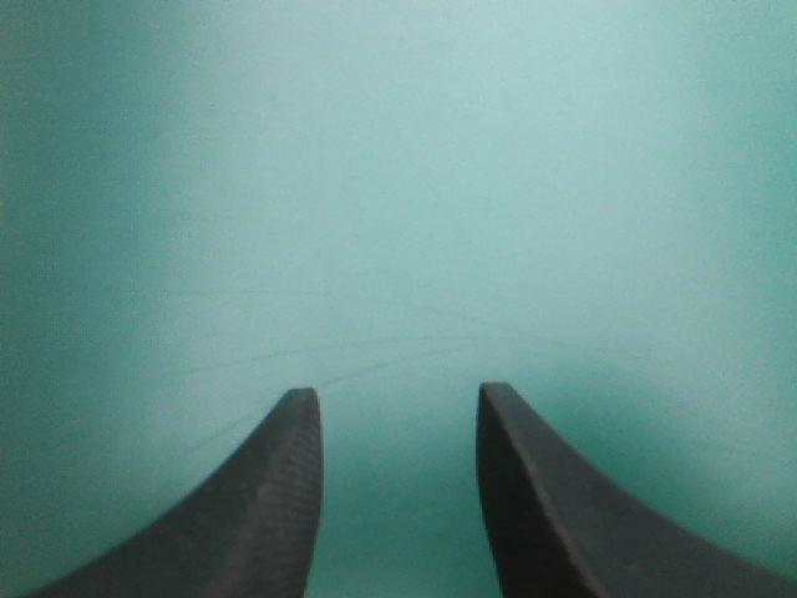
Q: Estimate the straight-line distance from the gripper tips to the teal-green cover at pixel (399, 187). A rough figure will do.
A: 20 centimetres
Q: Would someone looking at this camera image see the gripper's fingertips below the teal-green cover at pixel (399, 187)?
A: yes
